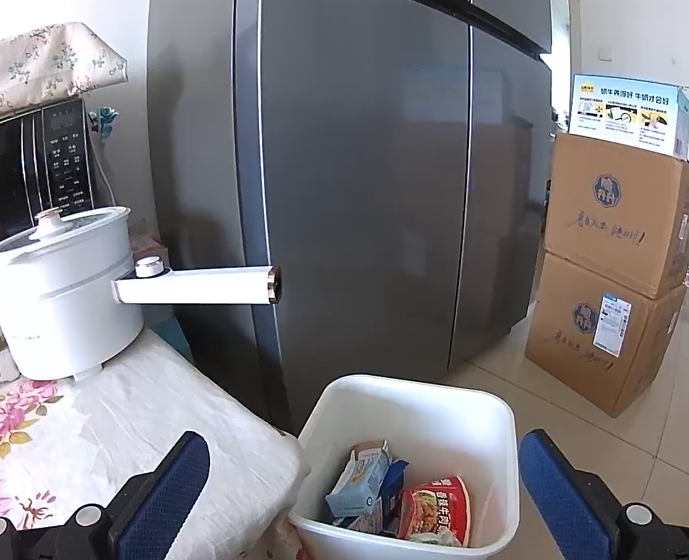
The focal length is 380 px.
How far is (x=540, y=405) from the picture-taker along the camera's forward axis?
769 millimetres

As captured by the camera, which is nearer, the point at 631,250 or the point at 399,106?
the point at 399,106

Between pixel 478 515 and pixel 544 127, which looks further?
pixel 544 127

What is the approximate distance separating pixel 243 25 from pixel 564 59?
2586 millimetres

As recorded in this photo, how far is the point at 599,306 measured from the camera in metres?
0.72

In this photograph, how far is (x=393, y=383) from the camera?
0.46 meters

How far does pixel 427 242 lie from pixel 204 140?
0.41 meters

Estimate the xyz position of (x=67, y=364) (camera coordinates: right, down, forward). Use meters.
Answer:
(-0.344, 0.090, 0.371)

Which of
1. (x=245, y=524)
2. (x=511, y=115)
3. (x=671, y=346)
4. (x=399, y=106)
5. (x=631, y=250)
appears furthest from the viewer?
(x=671, y=346)

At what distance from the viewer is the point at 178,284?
41.1 cm

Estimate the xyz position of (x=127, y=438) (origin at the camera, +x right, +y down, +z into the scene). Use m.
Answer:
(-0.213, 0.144, 0.302)

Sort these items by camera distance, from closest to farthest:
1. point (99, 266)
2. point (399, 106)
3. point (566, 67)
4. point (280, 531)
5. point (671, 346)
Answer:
1. point (280, 531)
2. point (99, 266)
3. point (399, 106)
4. point (671, 346)
5. point (566, 67)

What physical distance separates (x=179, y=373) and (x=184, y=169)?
397mm

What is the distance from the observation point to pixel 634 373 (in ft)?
2.17

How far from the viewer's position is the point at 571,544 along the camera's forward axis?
0.198 ft

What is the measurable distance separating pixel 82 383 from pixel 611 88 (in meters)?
1.07

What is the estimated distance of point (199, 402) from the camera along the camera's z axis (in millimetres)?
358

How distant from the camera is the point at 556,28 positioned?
190.2cm

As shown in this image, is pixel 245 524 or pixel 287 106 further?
pixel 287 106

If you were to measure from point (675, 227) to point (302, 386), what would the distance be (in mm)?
772

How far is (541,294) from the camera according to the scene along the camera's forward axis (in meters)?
0.88

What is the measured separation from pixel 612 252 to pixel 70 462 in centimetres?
97.3

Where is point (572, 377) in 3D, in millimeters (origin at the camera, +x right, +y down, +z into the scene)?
(569, 230, 807)
